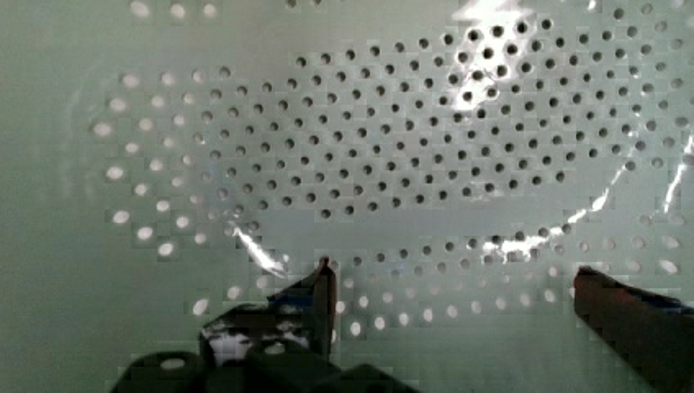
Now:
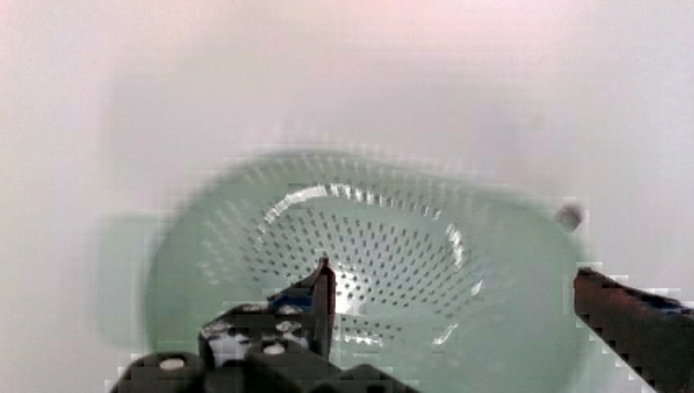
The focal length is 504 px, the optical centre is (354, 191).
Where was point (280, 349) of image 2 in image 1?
on the gripper
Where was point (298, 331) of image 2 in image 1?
on the gripper
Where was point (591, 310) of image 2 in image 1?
on the gripper
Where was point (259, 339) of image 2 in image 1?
on the gripper
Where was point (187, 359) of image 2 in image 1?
on the gripper
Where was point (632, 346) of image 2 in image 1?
on the gripper
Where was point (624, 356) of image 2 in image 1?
on the gripper
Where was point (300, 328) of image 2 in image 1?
on the gripper
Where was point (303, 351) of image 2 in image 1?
on the gripper
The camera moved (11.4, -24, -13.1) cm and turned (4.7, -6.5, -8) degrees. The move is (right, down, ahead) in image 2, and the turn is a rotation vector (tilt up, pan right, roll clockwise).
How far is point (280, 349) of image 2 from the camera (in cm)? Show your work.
Match in image 1: it moves with the camera, so can't triangulate
Depth by eye: about 10.2 cm
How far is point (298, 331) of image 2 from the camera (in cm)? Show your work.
Match in image 1: it moves with the camera, so can't triangulate
Depth by eye: about 11.1 cm
